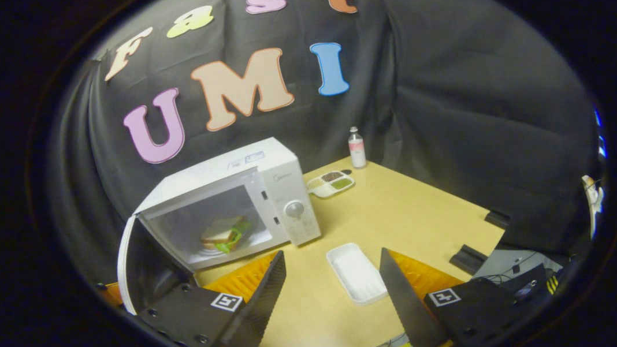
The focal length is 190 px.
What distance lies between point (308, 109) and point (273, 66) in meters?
0.262

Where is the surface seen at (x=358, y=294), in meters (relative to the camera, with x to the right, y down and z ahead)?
(0.085, 0.254, 0.263)

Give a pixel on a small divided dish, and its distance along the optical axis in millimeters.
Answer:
(330, 183), 689 millimeters

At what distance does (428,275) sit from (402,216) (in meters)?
0.415

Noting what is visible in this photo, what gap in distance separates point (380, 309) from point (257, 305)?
295mm

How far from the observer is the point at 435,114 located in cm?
73.5

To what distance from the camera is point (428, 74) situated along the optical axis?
0.656m

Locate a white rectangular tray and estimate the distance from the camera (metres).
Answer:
(356,273), 0.313 metres

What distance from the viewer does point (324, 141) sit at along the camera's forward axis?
840 mm

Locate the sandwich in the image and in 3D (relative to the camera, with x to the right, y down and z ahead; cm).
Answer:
(223, 235), at (-22.3, 17.7, 41.9)

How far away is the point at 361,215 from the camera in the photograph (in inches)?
19.72

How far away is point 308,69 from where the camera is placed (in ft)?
2.188

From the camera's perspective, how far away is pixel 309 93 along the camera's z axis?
718mm

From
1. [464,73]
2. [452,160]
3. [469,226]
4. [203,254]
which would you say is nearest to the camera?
[469,226]

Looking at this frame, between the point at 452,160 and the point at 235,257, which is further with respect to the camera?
the point at 452,160

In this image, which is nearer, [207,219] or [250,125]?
[207,219]

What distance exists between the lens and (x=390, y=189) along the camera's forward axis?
576 mm

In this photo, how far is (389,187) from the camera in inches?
23.17

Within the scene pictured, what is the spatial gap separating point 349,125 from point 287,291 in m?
0.793

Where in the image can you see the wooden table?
(421, 207)

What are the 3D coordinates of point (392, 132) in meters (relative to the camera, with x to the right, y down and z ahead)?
(0.483, -0.276, 0.975)

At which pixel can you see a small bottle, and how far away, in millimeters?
(356,147), 719 millimeters

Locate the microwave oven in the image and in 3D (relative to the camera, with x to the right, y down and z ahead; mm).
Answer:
(230, 196), at (-278, 90, 616)
